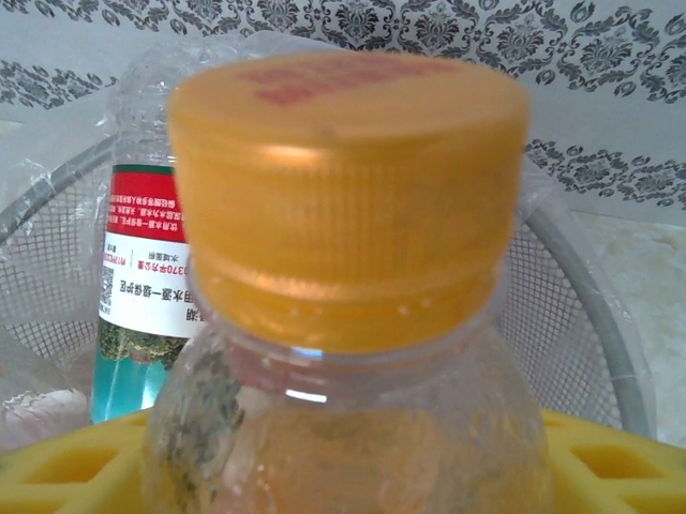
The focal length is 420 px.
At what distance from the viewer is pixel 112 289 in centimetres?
11.5

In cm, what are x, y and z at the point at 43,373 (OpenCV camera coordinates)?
(-13.2, 4.9, 18.4)

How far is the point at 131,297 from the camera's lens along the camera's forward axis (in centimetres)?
11.2

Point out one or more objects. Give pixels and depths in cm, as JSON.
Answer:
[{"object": "red-and-green labelled bottle", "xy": [139, 289], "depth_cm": 11.2}]

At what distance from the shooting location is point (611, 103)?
1.092 ft

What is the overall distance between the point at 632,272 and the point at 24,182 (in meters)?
0.524

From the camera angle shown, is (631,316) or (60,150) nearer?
(60,150)

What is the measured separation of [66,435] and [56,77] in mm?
493

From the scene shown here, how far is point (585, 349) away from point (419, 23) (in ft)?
0.827

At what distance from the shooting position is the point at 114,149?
0.565ft

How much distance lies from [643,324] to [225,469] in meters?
0.506

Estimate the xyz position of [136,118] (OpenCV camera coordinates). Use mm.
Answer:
(-87, -60, 175)

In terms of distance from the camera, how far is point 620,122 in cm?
34.9

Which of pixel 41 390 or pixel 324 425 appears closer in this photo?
pixel 324 425

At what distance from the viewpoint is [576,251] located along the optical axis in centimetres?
15.7

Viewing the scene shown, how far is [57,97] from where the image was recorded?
0.467 metres

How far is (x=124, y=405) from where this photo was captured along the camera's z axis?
0.110 metres

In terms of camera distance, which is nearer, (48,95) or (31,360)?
(31,360)
